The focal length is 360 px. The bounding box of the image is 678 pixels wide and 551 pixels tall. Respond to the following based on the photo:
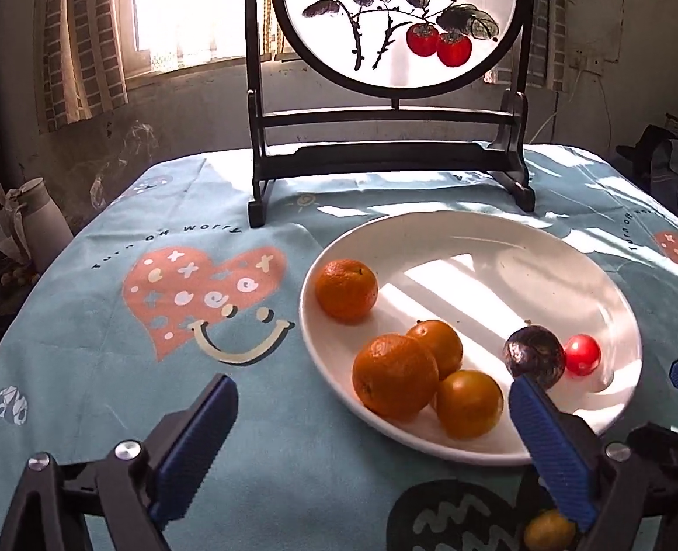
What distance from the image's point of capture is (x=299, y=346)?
0.834ft

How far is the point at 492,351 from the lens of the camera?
23.2 cm

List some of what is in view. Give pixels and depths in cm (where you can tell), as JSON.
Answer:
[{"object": "blue patterned cloth", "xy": [97, 373], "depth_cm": 21.9}, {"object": "pale jug", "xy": [40, 221]}]

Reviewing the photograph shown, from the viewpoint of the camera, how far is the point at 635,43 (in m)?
0.759

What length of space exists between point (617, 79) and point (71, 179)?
1.989 m

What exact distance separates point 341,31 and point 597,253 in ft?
1.289

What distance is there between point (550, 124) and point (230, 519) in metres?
1.256

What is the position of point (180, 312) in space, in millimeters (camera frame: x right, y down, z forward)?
(-131, 30, 274)

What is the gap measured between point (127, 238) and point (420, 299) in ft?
1.095

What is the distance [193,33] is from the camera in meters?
0.804

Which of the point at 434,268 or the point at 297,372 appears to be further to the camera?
the point at 434,268

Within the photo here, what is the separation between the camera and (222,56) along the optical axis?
0.854 meters

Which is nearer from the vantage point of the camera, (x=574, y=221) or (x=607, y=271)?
(x=607, y=271)

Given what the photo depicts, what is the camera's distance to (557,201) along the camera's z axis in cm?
42.2

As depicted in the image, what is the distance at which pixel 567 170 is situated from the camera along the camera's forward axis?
1.660 feet

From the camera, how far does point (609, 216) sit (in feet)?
1.241

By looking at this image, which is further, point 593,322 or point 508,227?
point 508,227

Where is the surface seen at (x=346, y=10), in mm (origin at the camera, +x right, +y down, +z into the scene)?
(1, -312, 340)
